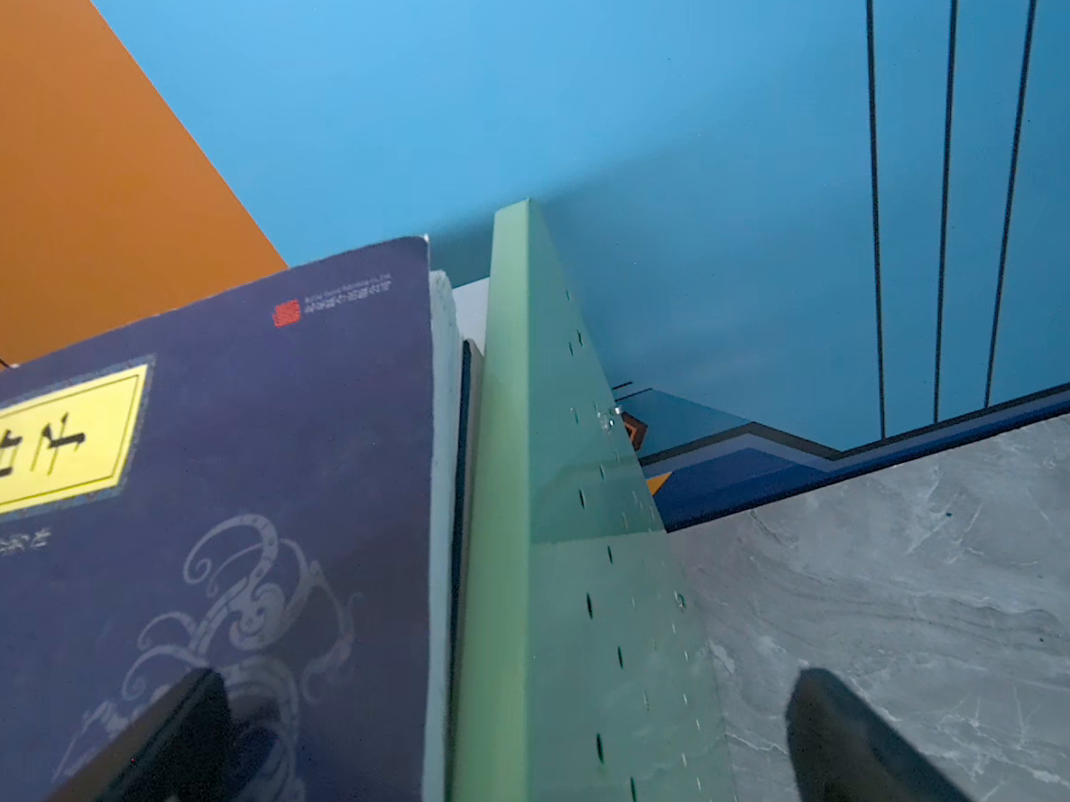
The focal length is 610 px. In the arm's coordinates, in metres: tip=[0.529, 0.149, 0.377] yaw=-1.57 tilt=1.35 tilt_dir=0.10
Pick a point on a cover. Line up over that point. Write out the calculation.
Cover: at (83, 579)
Spot straight below the gripper: (516, 717)
Offset right in the picture ≈ -0.089 m
Offset up in the picture ≈ 0.031 m
Picture right, in the arm's axes = (cos(yaw), sin(yaw)) = (cos(-1.57), sin(-1.57)) = (0.001, -1.000)
Picture up, in the arm's axes = (-sin(yaw), cos(yaw)) = (1.000, 0.001)
Move = offset right × picture right + offset up × picture up = -0.089 × (0.001, -1.000) + 0.031 × (1.000, 0.001) = (0.031, 0.089) m
Target = tip + move = (0.529, 0.149) + (0.031, 0.089) = (0.560, 0.238) m
Distance to move = √(0.031² + 0.089²) = 0.094 m
Lined up already (within 0.02 m)? 0.094 ≥ 0.02, so no
